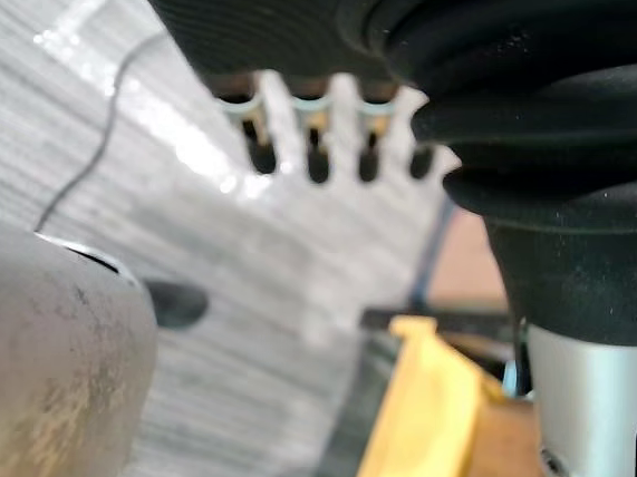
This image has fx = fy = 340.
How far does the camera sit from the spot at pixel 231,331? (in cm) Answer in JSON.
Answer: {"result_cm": 55.7}
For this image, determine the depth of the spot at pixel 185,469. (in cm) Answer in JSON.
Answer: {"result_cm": 50.7}
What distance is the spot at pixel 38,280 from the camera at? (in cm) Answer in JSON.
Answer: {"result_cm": 12.4}
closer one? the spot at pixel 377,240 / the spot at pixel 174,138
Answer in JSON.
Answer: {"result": "spot at pixel 174,138"}
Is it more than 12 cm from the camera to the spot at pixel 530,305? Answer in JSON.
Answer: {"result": false}
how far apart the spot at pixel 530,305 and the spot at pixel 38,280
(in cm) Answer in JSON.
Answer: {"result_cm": 15.8}
